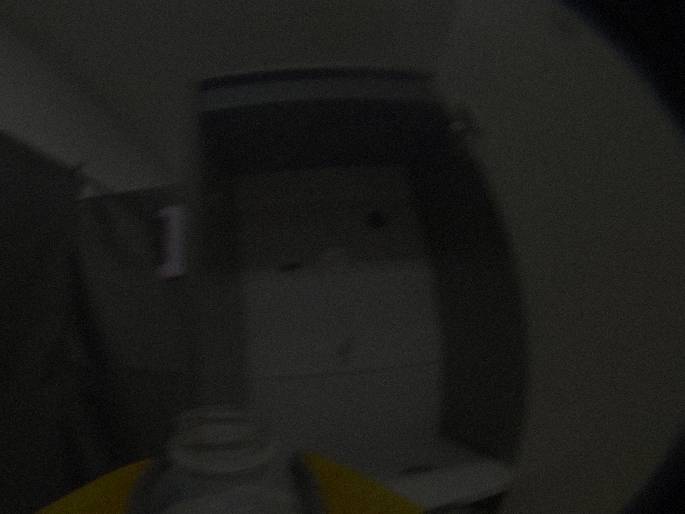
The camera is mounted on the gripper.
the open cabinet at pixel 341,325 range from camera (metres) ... 0.59
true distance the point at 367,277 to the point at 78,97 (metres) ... 2.51
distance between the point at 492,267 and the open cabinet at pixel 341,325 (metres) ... 0.29
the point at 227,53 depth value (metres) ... 1.80
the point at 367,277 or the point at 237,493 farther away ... point at 367,277
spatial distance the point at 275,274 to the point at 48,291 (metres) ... 0.83
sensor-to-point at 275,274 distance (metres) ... 0.61
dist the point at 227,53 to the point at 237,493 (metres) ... 2.50
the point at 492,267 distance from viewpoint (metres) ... 0.44
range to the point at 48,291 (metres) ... 0.75
